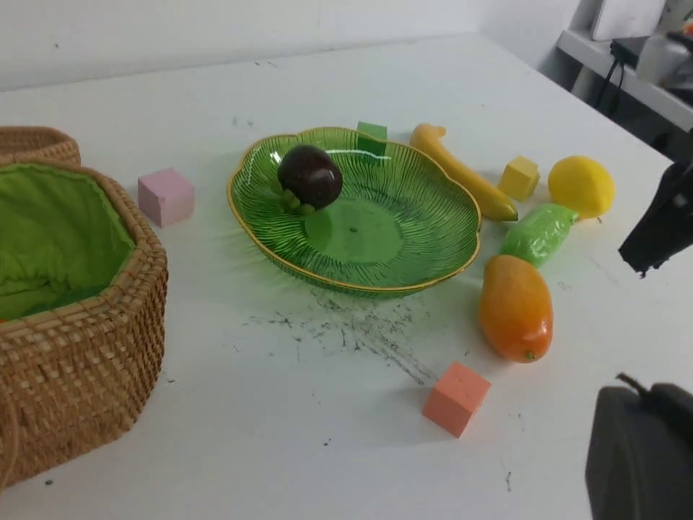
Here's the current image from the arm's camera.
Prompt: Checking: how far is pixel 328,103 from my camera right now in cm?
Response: 85.8 cm.

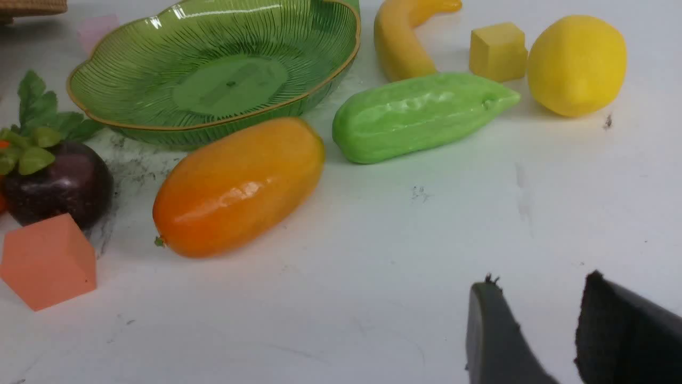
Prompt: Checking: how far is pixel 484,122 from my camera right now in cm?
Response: 33.1 cm.

